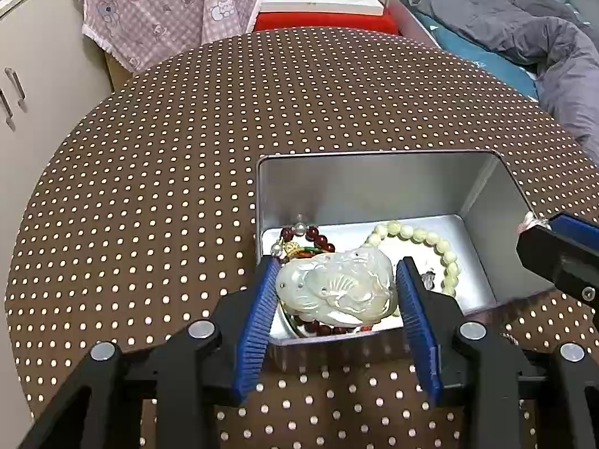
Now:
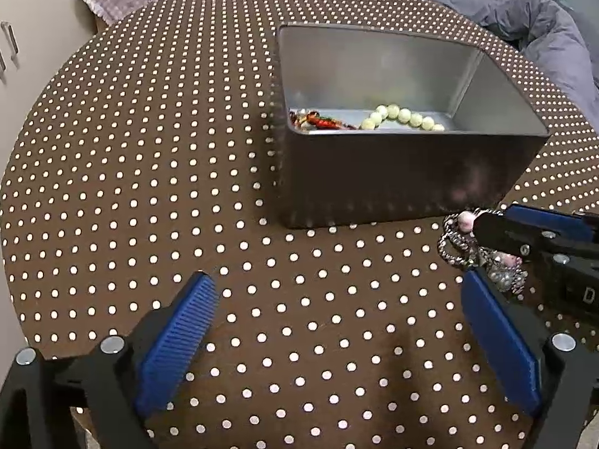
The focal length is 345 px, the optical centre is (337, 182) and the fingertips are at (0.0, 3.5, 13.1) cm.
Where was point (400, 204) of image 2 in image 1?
[397, 347]
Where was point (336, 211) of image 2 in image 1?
[327, 364]
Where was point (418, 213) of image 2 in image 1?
[413, 352]
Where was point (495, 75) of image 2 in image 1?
[508, 187]
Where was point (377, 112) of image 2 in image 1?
[375, 234]
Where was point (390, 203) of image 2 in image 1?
[387, 347]
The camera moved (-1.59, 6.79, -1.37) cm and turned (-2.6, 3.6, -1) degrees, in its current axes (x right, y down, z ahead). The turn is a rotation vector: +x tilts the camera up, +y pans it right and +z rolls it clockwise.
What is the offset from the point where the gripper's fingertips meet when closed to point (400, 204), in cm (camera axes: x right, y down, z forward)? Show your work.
In image 1: (397, 347)
Lens distortion: too large to triangulate
Depth ≈ 17.6 cm
Right of the camera = (x - centre x) × depth / focal length = (400 - 337) × 17.6 / 345 = 3.2 cm
Down from the camera = (y - centre y) × depth / focal length = (204 - 182) × 17.6 / 345 = 1.1 cm
Offset = (right, down, depth) - fingertips = (3.2, 1.1, 17.6) - (0.0, 3.5, 13.1) = (3.2, -2.4, 4.5) cm
If I closed now, would that point be between the fingertips? no
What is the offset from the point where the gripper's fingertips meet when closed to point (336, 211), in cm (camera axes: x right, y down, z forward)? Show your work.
In image 1: (327, 364)
Lens distortion: too large to triangulate
Depth ≈ 17.0 cm
Right of the camera = (x - centre x) × depth / focal length = (336 - 337) × 17.0 / 345 = 0.0 cm
Down from the camera = (y - centre y) × depth / focal length = (211 - 182) × 17.0 / 345 = 1.4 cm
Offset = (right, down, depth) - fingertips = (0.0, 1.4, 17.0) - (0.0, 3.5, 13.1) = (0.0, -2.1, 3.9) cm
If I closed now, would that point be between the fingertips? no
